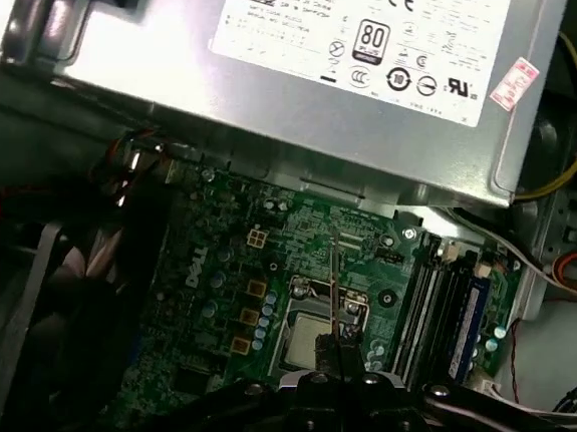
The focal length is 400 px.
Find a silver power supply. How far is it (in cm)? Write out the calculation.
Location: (374, 61)
Edge pixels: (60, 68), (544, 79)
Span in the image = √((544 − 60)² + (79 − 68)²) = 484 px
Actual span ≈ 13.6 cm
Distance = focal length × actual span / span in the image = 400 × 13.6 / 484 = 11.2 cm
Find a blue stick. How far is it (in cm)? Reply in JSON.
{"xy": [471, 317], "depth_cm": 23.0}
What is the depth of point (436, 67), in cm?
11.2
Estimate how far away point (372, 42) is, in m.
0.11
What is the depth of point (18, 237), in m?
0.11
